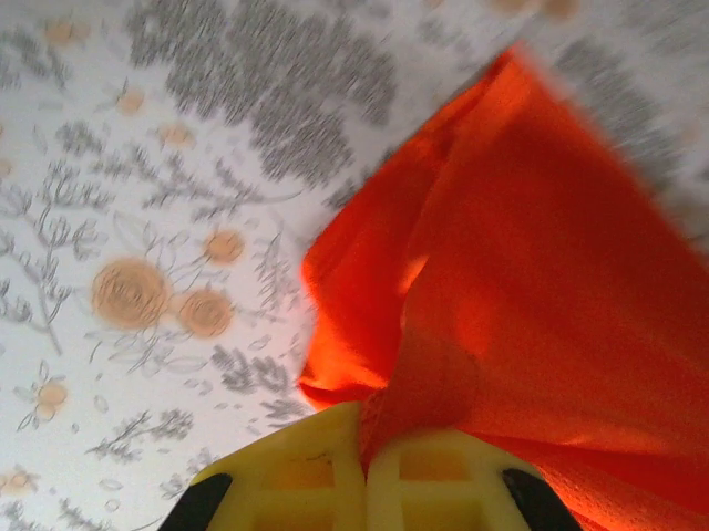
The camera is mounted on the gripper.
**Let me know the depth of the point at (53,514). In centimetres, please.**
22.8 centimetres

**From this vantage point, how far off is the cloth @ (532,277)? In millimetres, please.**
272 millimetres

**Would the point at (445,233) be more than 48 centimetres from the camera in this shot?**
No

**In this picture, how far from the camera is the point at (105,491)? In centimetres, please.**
23.4 centimetres

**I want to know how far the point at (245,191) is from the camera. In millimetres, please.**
248 millimetres

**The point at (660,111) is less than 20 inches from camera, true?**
Yes

